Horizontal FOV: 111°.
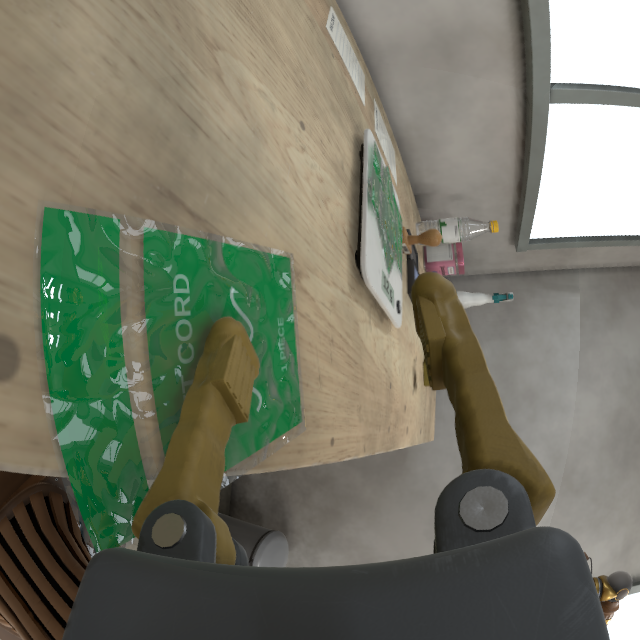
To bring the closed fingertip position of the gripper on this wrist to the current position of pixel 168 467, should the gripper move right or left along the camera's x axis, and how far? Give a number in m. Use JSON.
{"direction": "left", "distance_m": 0.045}

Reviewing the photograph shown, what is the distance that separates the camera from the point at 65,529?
442 millimetres

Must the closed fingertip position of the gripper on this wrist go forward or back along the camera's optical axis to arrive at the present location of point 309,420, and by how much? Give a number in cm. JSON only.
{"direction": "forward", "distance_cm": 8.2}

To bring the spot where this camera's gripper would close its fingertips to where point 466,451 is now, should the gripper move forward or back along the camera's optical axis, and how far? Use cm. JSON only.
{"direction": "back", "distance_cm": 7.2}

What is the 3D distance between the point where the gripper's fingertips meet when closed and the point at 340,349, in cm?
14.2

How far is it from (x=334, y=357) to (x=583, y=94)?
70.3cm

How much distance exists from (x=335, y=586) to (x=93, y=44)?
0.549 ft

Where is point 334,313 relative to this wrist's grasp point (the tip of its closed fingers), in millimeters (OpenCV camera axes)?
(8, -8, 132)

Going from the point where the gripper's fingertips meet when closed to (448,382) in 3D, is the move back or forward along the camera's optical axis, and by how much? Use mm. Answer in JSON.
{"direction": "back", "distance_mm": 45}

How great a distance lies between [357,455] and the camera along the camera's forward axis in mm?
304

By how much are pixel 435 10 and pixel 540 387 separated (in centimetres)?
116.9

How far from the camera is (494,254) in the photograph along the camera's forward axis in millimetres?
1080

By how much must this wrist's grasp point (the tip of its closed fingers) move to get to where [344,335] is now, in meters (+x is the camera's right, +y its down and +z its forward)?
(0.017, 0.011, 0.150)

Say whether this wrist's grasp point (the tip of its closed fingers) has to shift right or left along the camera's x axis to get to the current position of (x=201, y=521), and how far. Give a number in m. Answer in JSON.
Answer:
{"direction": "left", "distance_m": 0.029}

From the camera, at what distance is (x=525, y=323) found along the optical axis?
1.097m

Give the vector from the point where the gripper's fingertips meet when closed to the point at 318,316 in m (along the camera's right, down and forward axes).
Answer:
(-0.005, -0.005, 0.104)

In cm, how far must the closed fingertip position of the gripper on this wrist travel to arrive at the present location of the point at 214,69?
15.0

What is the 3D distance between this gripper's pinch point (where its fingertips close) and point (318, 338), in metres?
0.103

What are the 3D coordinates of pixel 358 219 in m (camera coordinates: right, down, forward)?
(0.040, -0.104, 0.330)

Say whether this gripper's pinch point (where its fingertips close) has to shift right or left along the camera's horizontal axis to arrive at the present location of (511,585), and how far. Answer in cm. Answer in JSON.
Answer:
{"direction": "right", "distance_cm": 1.9}
